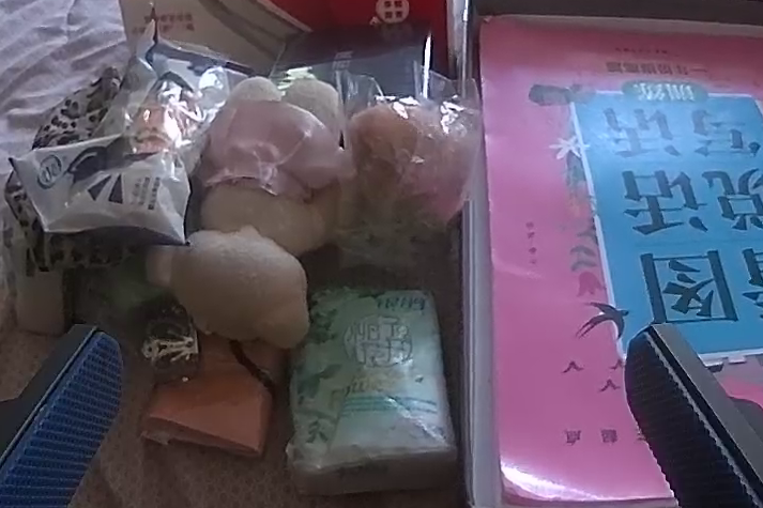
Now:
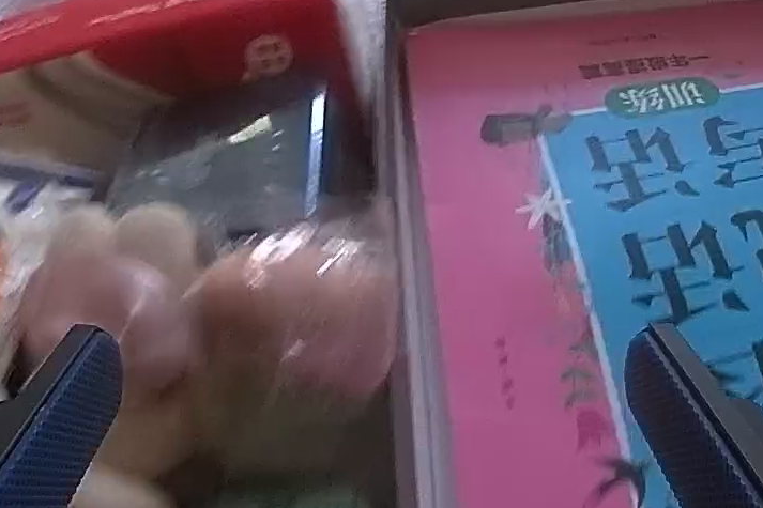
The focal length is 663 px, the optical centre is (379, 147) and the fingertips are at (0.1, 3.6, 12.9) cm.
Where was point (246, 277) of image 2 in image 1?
[394, 113]
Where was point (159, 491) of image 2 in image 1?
[299, 263]
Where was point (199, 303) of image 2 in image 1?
[358, 128]
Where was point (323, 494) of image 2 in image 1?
[402, 291]
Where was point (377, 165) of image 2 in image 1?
[462, 93]
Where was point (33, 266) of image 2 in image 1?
[217, 108]
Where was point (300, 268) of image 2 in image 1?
[426, 116]
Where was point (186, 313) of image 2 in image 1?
[343, 140]
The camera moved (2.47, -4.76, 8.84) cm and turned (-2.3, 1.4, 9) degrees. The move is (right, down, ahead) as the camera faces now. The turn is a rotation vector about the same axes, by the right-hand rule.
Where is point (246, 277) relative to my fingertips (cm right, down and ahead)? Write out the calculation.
Same point in image 1: (394, 113)
Lens distortion: small
Corrected for the turn = (394, 113) rotated by (2.3, -1.4, -9) degrees = (370, 86)
Parallax in y = 86 − 277 = -191 px
Pixels from centre = 86 − 147 = -61 px
Depth = (focal length × move down − pixels from centre × move ahead) ÷ parallax = (663 × (-4.76) − (-61) × 8.84) ÷ (-191) = (-3155.88 − (-539.24)) ÷ (-191) = -2616.64 ÷ (-191) = 13.7 cm
Right of the camera = (x − centre x) × depth ÷ focal length = (246 − 379) × 13.7 ÷ 663 = -2.7 cm
Down from the camera = (y − centre y) × depth ÷ focal length = (277 − 147) × 13.7 ÷ 663 = 2.7 cm
From the fingertips = (right, down, depth) − fingertips = (-2.7, 2.7, 13.7) − (0.1, 3.6, 12.9) = (-2.8, -0.9, 0.8) cm
Between the fingers? maybe
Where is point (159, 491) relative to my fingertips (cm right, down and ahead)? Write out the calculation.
Same point in image 1: (299, 263)
Lens distortion: too large to triangulate
Depth ≈ 13.9 cm
Right of the camera ≈ -5.3 cm
Down from the camera ≈ 8.4 cm
From the fingertips = (right, down, depth) − fingertips = (-5.3, 8.4, 13.9) − (0.1, 3.6, 12.9) = (-5.4, 4.8, 1.0) cm
Between the fingers? no
